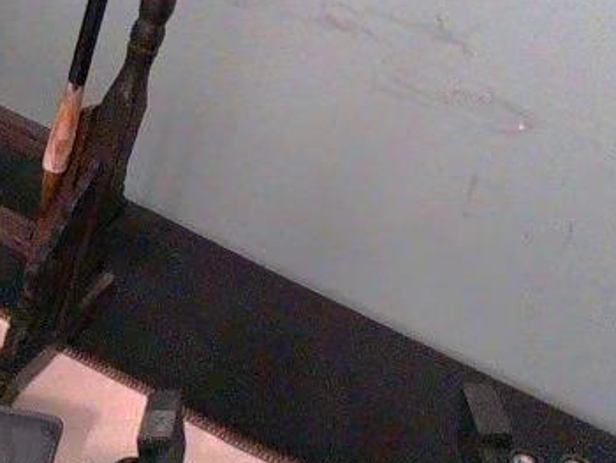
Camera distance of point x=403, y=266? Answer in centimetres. About 45.1 cm
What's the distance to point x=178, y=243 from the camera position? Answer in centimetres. About 45.2 cm
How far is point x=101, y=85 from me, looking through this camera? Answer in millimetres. About 454 mm
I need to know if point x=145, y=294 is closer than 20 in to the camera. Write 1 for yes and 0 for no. 1
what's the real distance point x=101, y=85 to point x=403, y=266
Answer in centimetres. About 23.3 cm
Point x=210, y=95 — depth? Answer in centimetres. About 43.6 cm
